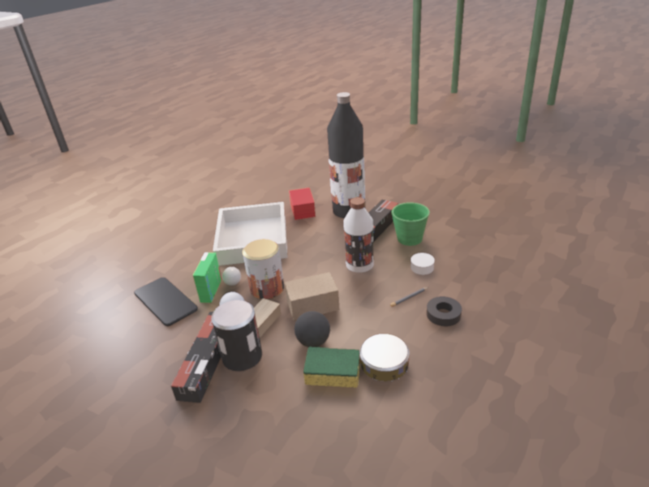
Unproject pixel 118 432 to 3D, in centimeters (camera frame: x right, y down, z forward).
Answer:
(-33.3, 30.4, 81.7)

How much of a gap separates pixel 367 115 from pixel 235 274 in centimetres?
107.0

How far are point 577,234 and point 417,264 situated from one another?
1.336 ft

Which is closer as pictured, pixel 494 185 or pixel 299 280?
pixel 299 280

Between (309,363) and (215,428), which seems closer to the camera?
(215,428)

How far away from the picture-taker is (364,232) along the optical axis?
3.503ft

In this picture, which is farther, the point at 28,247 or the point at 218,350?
the point at 28,247

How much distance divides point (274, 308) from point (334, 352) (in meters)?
0.178

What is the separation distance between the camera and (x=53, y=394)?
89.1 cm

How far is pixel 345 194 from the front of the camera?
127.8 centimetres

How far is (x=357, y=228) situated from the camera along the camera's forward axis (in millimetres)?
1061

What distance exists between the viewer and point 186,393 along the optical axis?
2.768 feet

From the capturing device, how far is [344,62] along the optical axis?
2.595 metres

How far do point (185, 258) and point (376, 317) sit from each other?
1.643ft

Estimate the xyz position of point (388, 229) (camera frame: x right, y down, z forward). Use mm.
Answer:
(159, -35, 1262)

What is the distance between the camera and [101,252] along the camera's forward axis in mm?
1266

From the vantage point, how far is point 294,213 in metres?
1.318
